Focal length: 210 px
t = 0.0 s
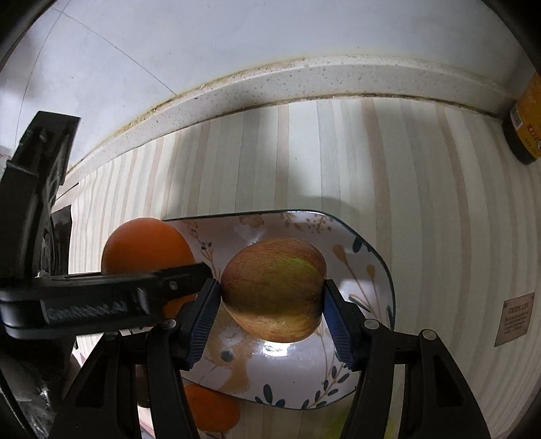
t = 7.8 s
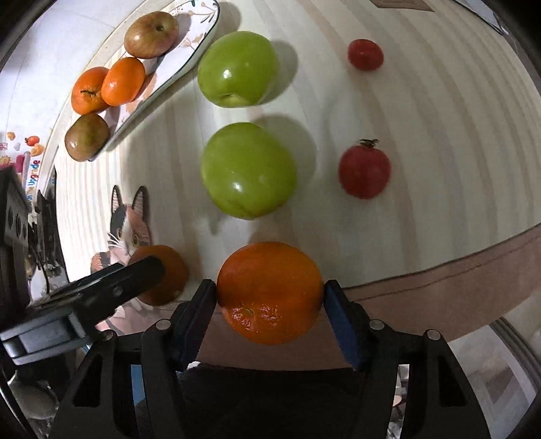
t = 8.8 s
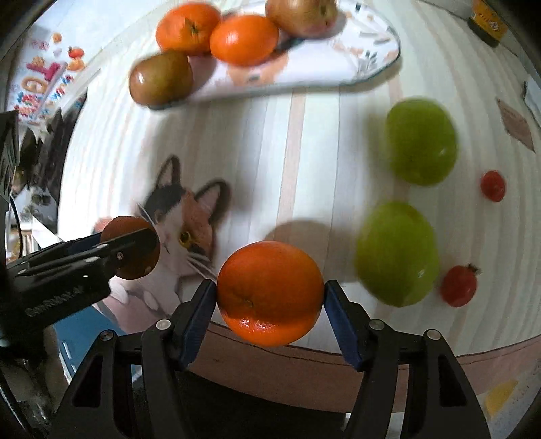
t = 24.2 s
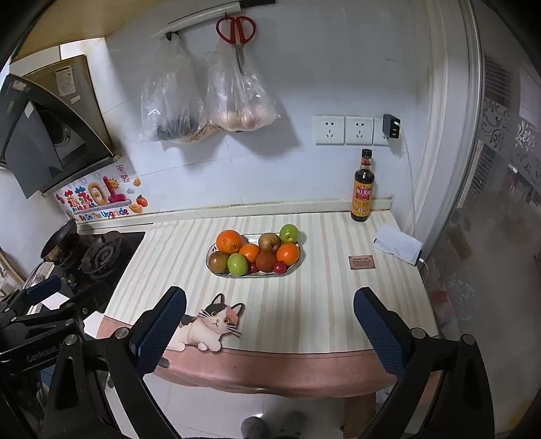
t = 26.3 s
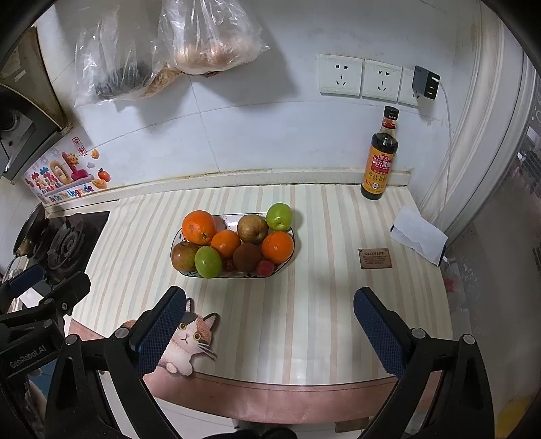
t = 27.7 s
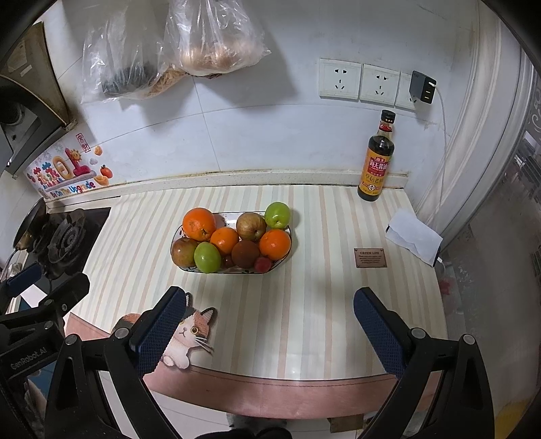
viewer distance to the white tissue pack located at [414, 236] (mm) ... 408
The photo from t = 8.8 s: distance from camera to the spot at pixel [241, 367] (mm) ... 164
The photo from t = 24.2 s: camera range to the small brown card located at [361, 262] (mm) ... 546
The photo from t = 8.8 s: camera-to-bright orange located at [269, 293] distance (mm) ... 93
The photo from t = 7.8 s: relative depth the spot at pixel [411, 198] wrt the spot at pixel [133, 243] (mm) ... -93
